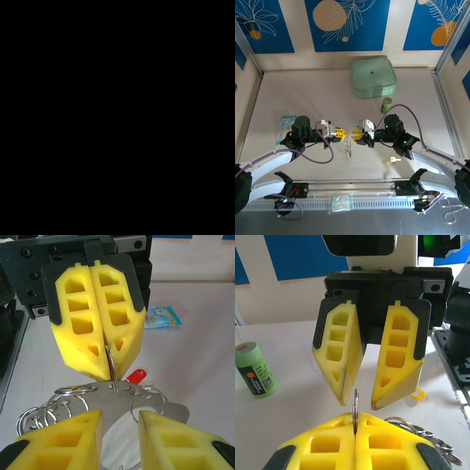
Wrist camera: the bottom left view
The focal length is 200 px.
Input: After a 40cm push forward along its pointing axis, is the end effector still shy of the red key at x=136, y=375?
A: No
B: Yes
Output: A
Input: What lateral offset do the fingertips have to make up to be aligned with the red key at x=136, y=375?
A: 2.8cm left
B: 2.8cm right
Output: B
